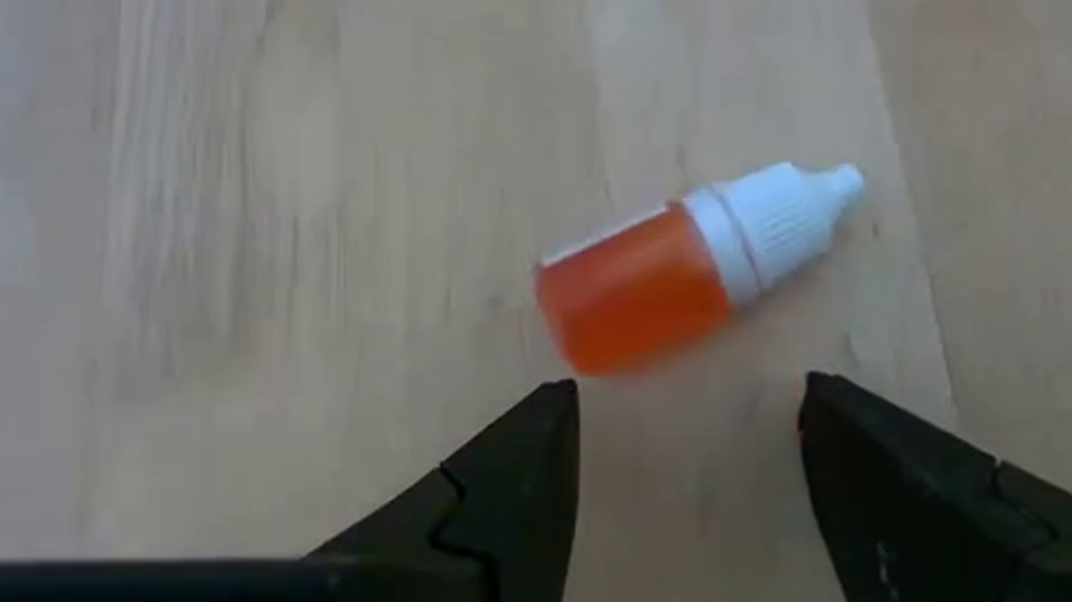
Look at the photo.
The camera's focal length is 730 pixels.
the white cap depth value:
104 millimeters
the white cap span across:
15 millimeters
